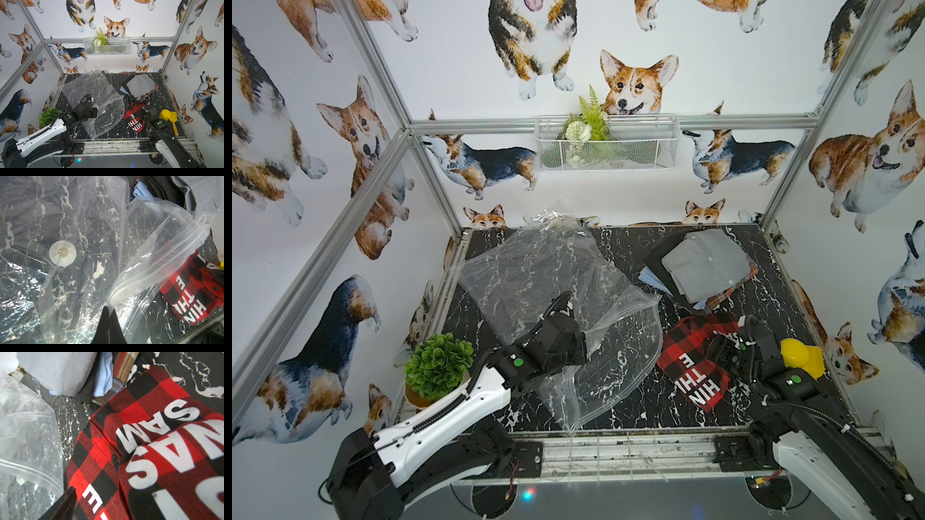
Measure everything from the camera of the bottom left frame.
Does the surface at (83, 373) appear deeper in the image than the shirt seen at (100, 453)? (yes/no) No.
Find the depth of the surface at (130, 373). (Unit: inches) 7.5 in.
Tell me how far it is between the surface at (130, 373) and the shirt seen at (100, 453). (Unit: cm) 16.0 cm.
